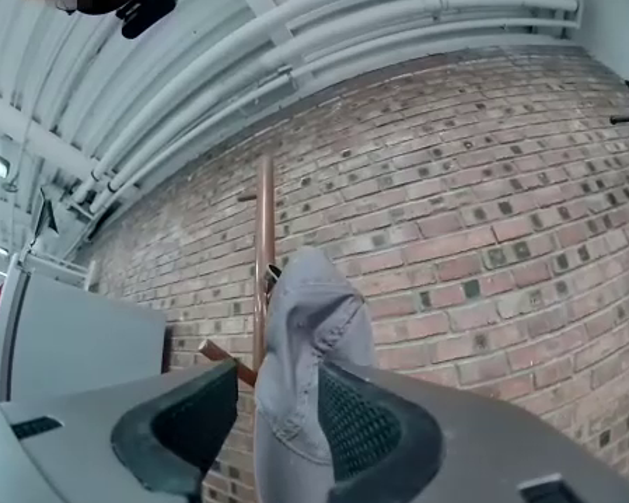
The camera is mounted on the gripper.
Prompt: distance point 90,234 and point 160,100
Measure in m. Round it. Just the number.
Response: 2.18

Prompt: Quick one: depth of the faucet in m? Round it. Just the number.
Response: Not in view

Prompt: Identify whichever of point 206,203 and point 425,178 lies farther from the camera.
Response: point 206,203

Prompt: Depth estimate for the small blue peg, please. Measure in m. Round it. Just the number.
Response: Not visible

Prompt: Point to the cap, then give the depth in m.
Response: 301,371, 0.15 m

